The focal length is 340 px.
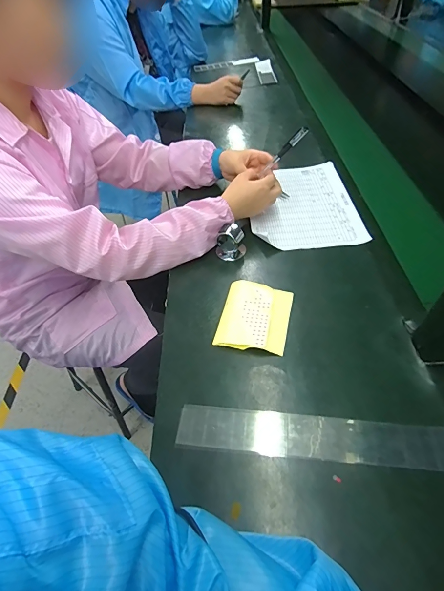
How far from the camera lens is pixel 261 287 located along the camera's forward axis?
535 mm

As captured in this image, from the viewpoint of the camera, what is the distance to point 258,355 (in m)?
0.463

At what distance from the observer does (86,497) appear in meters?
0.191

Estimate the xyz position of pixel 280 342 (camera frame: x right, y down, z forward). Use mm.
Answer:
(82, 67, 470)

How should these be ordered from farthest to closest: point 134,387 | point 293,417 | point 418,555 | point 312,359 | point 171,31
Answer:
point 171,31, point 134,387, point 312,359, point 293,417, point 418,555

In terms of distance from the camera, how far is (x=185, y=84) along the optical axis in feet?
3.805

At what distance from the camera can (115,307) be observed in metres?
0.744

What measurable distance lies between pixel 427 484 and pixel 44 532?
1.198 feet

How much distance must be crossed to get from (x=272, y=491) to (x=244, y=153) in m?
0.610

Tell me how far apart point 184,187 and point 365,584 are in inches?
29.10

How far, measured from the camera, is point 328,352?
463 millimetres

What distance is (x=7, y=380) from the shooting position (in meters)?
1.285

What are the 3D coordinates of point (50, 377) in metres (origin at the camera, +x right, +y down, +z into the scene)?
(-0.681, 0.327, 1.302)

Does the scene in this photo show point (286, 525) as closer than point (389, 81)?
Yes

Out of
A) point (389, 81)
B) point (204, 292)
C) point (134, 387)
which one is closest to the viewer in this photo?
point (204, 292)

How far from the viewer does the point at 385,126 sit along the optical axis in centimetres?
214.9

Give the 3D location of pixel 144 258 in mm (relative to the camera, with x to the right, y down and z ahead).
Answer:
(-130, -61, 565)

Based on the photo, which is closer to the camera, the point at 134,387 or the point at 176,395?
the point at 176,395

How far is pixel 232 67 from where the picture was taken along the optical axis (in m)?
1.533

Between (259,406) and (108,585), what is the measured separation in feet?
0.841

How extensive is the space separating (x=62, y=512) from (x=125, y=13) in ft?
5.198

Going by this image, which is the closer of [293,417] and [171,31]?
[293,417]

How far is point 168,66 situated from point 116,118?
15.07 inches
